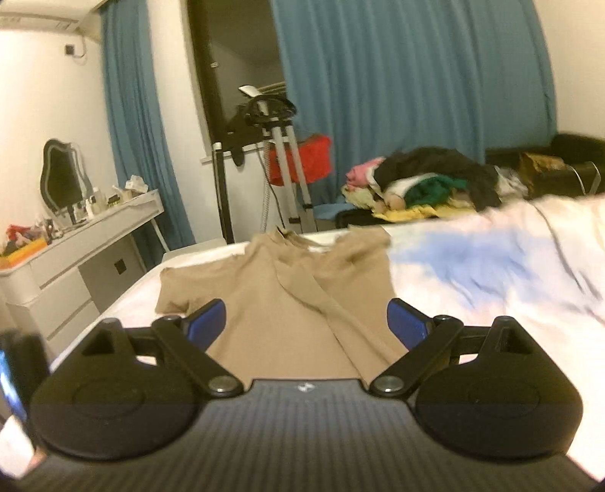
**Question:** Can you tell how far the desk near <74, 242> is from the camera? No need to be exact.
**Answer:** about 1.0 m

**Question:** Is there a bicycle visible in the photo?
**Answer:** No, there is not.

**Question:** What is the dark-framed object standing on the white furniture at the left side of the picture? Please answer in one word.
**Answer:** Mirror

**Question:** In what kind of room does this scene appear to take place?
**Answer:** A bedroom

